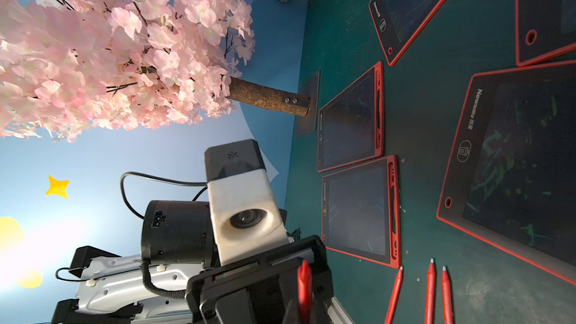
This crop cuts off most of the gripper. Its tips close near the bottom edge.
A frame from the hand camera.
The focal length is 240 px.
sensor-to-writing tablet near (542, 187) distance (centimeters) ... 18.5
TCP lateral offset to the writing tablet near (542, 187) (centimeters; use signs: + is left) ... -18.6
